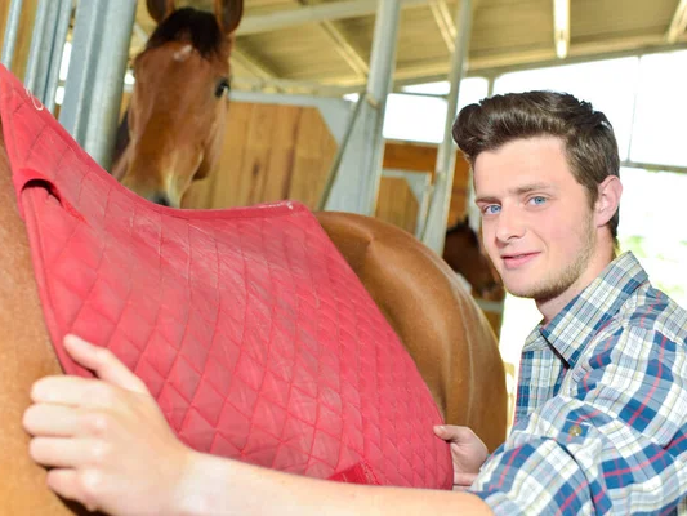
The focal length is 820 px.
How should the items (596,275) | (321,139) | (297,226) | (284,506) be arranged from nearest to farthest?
(284,506) → (596,275) → (297,226) → (321,139)

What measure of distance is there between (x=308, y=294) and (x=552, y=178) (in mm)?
356

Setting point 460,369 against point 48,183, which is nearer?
point 48,183

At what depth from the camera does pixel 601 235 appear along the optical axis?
1046 millimetres

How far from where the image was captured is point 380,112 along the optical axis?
10.4 ft

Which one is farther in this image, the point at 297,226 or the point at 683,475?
the point at 297,226

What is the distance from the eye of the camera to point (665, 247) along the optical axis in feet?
33.5

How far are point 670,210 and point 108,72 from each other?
9.74 m

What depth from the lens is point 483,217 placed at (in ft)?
3.72

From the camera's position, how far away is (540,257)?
1.00 meters

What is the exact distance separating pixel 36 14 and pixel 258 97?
6.38ft

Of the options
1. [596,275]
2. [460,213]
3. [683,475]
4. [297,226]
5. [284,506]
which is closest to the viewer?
[284,506]

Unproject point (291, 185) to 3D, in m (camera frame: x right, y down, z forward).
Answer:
(-0.21, -0.30, 3.41)

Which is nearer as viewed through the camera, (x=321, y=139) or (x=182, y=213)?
(x=182, y=213)

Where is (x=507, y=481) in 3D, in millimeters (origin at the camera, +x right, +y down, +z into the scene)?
(133, 182, 664)

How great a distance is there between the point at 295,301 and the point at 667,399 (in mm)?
489

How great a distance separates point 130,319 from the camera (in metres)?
0.70

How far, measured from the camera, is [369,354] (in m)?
1.12

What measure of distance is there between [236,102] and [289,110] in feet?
0.89

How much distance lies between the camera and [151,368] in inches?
27.4

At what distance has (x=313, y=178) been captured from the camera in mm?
3409

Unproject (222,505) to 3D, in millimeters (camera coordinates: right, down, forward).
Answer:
(-84, 172, 573)

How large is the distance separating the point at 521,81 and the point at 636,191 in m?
2.09
